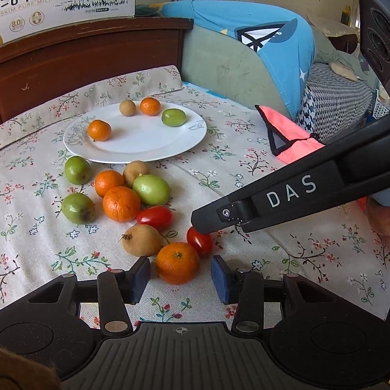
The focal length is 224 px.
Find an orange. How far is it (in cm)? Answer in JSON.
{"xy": [178, 265], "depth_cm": 14.6}
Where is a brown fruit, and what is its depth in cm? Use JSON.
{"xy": [141, 240], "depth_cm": 15.9}
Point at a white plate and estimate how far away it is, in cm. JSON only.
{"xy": [134, 150], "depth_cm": 26.5}
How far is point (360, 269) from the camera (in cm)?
16.9
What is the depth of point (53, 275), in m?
0.154
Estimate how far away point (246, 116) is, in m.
0.378
